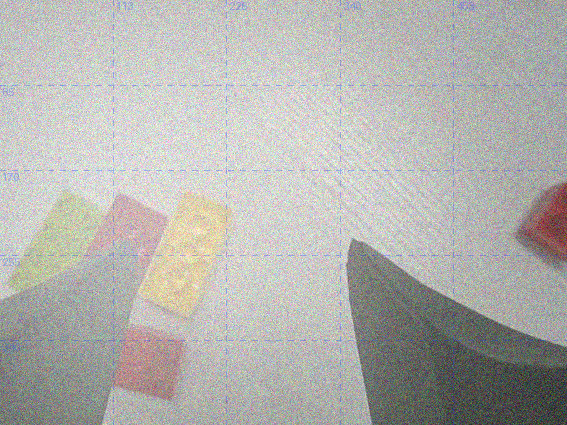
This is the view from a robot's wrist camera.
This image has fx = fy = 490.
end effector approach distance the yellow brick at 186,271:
5.6 cm
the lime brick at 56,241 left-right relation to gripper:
Left
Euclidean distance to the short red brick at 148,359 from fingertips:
14.6 cm
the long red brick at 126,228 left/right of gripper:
Left
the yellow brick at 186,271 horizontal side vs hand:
Left
